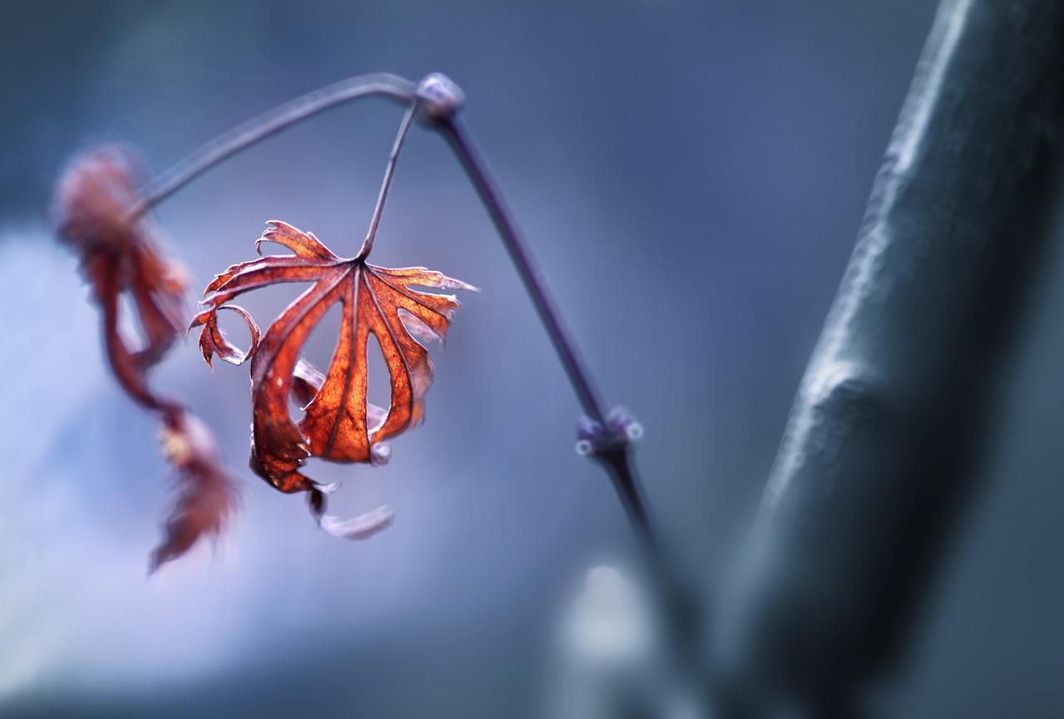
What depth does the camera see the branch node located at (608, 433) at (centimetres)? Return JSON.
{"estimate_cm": 12.5}
